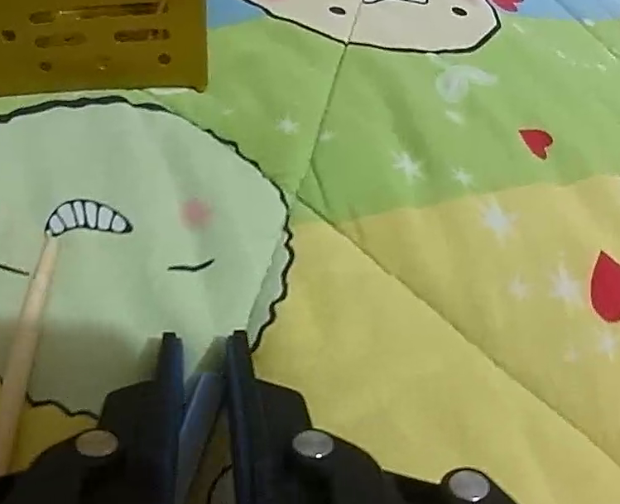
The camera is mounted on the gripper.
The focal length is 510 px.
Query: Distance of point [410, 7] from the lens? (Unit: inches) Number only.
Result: 8.9
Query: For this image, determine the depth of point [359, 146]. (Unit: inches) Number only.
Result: 6.6
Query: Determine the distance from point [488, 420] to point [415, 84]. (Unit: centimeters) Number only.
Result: 12.8
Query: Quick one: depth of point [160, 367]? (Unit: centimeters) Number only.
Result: 10.4
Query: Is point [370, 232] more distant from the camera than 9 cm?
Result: Yes.
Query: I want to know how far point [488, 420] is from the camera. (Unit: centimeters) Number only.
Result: 12.0
